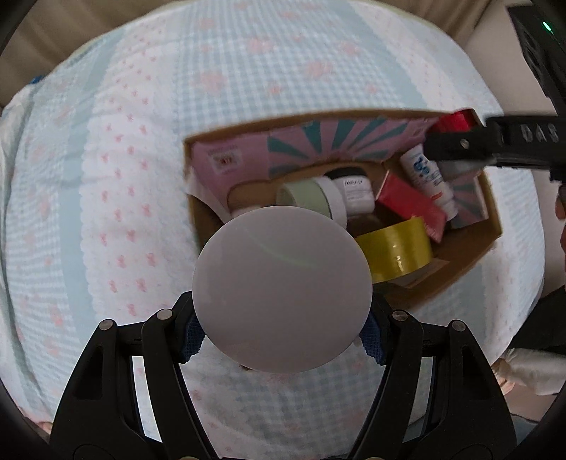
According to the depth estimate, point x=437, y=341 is sixty-three millimetres from the camera.
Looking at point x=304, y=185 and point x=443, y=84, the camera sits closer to point x=304, y=185.
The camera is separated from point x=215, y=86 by two hundred sixty-nine millimetres.
